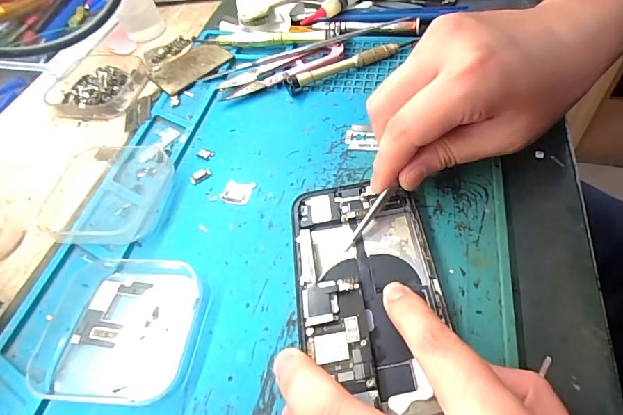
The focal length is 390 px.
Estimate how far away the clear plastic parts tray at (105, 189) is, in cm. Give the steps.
Edge pixels: (48, 195), (167, 195)
Actual size: about 7.3 cm
Size in the image = 167 - 48 = 119 px
Distance from the camera = focal length * actual size / size in the image = 390 * 7.3 / 119 = 23.9 cm
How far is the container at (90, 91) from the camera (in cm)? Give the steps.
Edge pixels: (48, 89), (143, 89)
Actual size: about 7.6 cm
Size in the image = 143 - 48 = 95 px
Distance from the camera = focal length * actual size / size in the image = 390 * 7.6 / 95 = 31.2 cm
